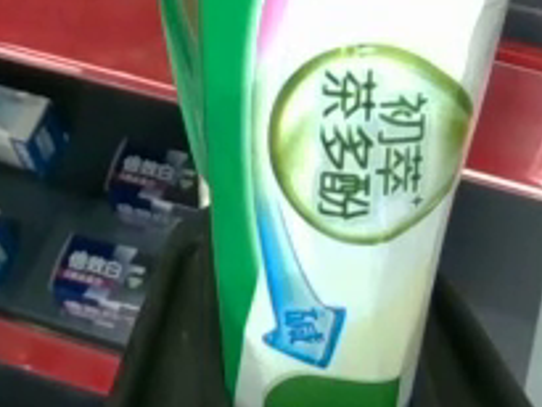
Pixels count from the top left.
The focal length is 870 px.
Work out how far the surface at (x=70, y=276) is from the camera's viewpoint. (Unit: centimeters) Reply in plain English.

The range from the camera to the surface at (x=70, y=276) is 60.8 centimeters.

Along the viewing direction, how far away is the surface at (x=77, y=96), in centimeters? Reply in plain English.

The camera sees the surface at (x=77, y=96) at a depth of 70.4 centimeters.

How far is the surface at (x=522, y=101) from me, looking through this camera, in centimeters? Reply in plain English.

From the viewpoint of this photo, the surface at (x=522, y=101) is 23.6 centimeters away.

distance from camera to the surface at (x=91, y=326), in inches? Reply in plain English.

Along the camera's viewing axis, the surface at (x=91, y=326) is 24.5 inches out.

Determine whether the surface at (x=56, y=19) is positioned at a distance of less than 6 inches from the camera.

no

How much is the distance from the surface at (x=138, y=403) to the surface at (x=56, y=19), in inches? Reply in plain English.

The distance of the surface at (x=138, y=403) from the surface at (x=56, y=19) is about 7.4 inches.

